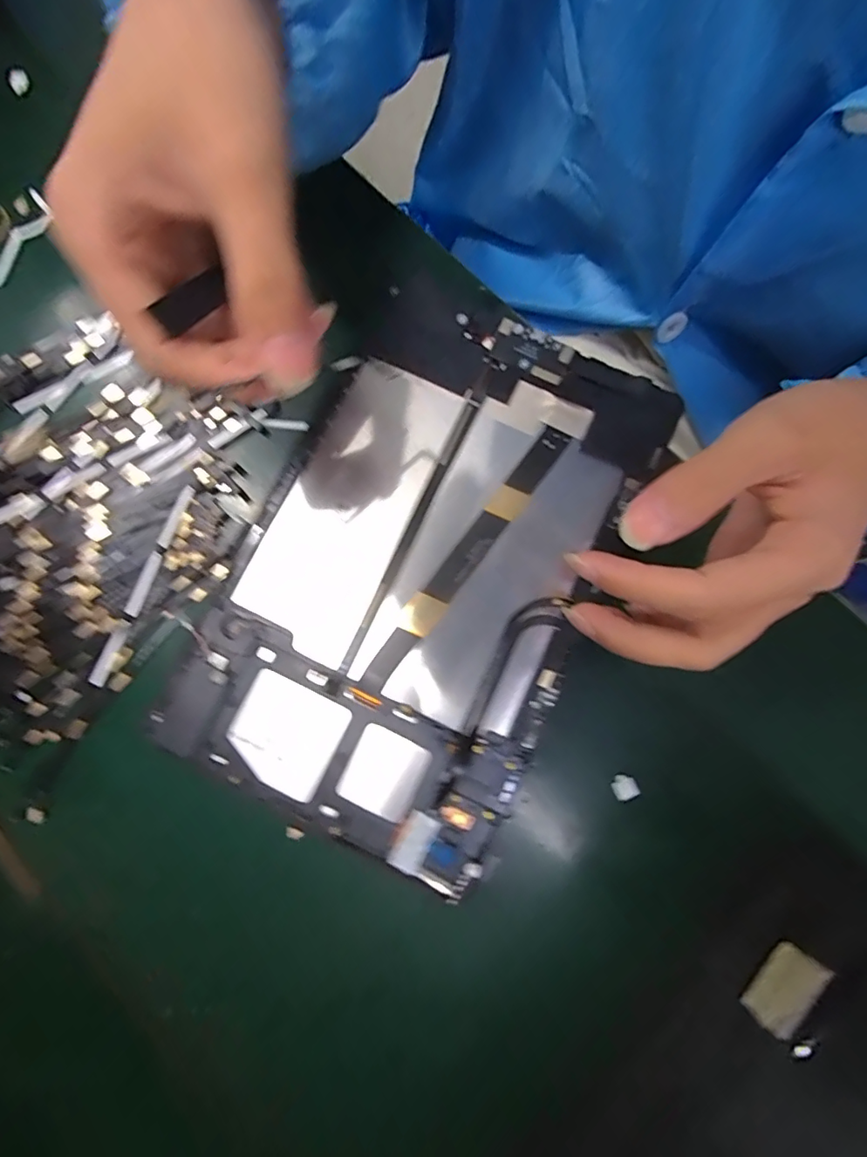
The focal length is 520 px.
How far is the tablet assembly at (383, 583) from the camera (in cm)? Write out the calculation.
Opposite edges: (545, 336), (302, 831)
Physical size ≈ 24.2 cm
Size in the image = √((545 − 302)² + (831 − 336)²) = 551 px
Depth = focal length × physical size / size in the image = 520 × 24.2 / 551 = 22.8 cm
